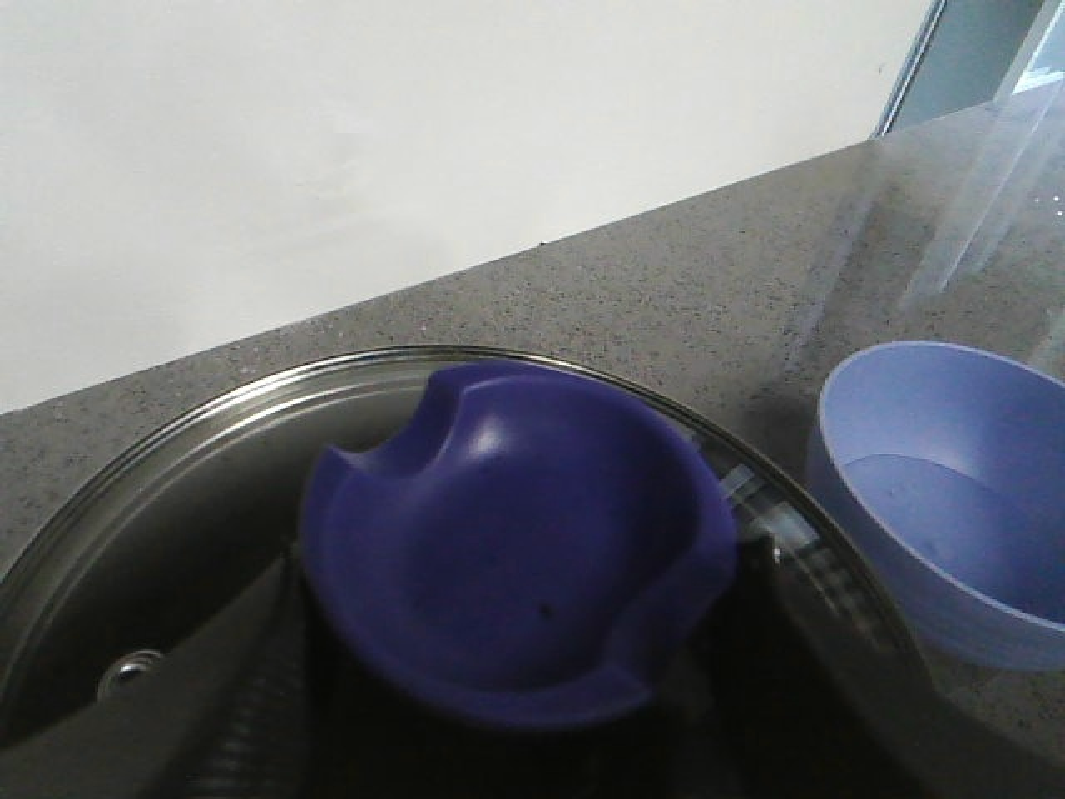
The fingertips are 7.2 in off the work surface.
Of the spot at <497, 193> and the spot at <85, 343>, the spot at <85, 343> is lower.
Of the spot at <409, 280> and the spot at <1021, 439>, the spot at <1021, 439> is higher.
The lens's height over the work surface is 11.2 in.
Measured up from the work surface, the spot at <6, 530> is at 0.0 in.
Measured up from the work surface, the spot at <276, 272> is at 1.4 in.
